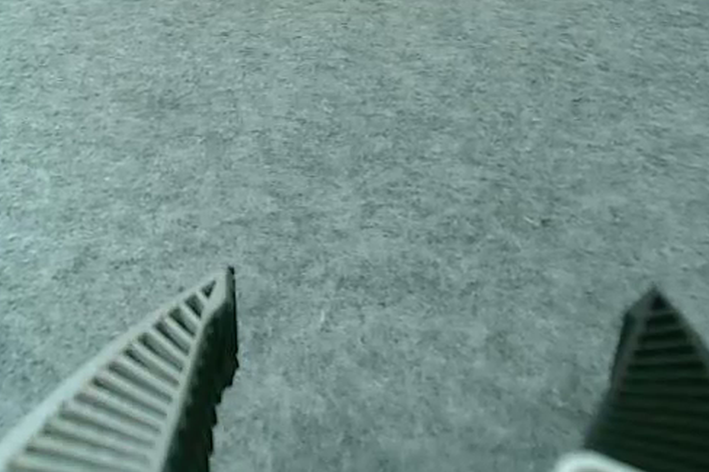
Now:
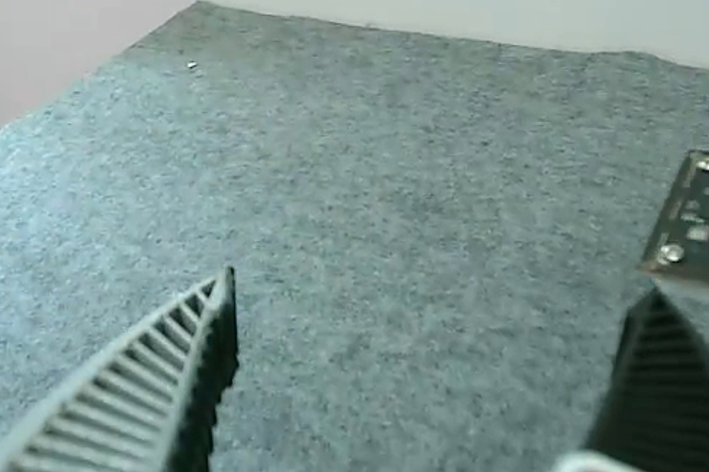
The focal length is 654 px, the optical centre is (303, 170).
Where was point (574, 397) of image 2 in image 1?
[302, 273]
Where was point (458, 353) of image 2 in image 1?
[192, 250]
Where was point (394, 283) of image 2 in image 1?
[127, 187]
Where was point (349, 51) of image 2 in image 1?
out of view
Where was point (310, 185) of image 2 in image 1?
[33, 90]
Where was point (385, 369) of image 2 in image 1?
[115, 277]
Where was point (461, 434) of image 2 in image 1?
hidden
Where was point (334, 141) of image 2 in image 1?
[62, 40]
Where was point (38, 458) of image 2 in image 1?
on the gripper
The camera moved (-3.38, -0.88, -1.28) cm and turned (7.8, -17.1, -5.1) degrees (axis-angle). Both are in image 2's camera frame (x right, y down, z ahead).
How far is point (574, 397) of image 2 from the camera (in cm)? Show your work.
Same point in image 1: (302, 273)
Lens distortion: small
Corrected for the turn = (302, 273) rotated by (-7.8, 17.1, 5.1) degrees = (492, 383)
Disparity in x = 492 - 574 = -82 px
Pixels from centre = 492 - 303 = 189 px
Depth = (focal length * move right - pixels from centre * move ahead) / disparity = (654 * (-3.38) - 189 * (-1.28)) / (-82) = (-2210.52 - (-241.92)) / (-82) = -1968.6 / (-82) = 24.0 cm
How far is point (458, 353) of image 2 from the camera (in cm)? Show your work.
Same point in image 1: (192, 250)
Lens distortion: small
Corrected for the turn = (192, 250) rotated by (-7.8, 17.1, 5.1) degrees = (378, 340)
Disparity in x = 378 - 458 = -80 px
Pixels from centre = 378 - 303 = 75 px
Depth = (focal length * move right - pixels from centre * move ahead) / disparity = (654 * (-3.38) - 75 * (-1.28)) / (-80) = (-2210.52 - (-96)) / (-80) = -2114.52 / (-80) = 26.4 cm
